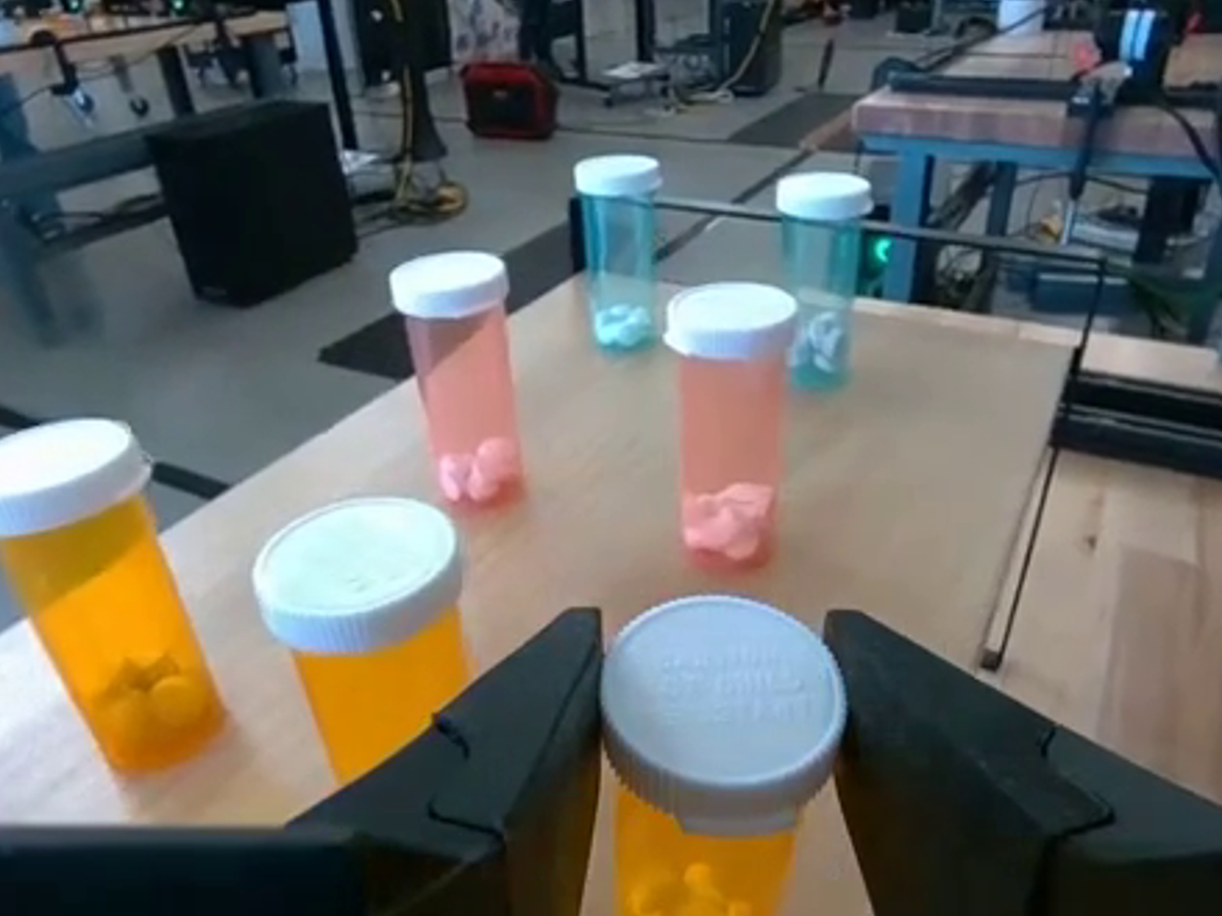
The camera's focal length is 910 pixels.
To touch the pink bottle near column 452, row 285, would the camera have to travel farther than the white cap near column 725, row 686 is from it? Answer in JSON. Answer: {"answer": "yes"}
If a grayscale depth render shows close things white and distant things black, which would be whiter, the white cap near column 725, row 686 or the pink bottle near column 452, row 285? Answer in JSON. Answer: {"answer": "the white cap"}
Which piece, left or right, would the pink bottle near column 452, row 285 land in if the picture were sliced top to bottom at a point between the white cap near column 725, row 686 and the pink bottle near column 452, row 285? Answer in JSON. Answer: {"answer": "left"}
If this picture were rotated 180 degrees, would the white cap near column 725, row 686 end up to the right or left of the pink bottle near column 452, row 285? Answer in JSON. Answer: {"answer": "left"}
